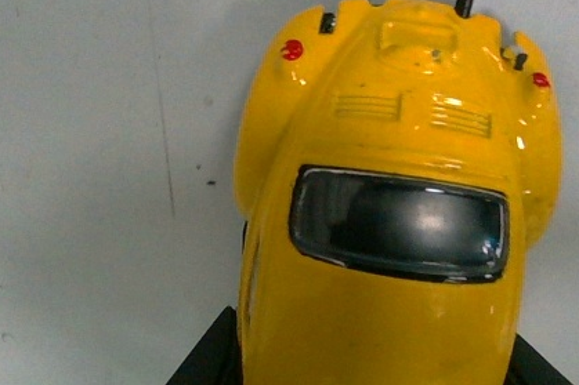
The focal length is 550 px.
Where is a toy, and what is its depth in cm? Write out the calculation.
Pixel: (386, 269)
Opposite edges: (243, 251), (525, 251)
Size in the image = 525 − 243 = 282 px
Real size ≈ 3.8 cm
Distance = focal length × real size ÷ size in the image = 550 × 3.8 ÷ 282 = 7.4 cm
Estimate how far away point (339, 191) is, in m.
0.069
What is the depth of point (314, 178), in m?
0.070
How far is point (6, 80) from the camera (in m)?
0.106
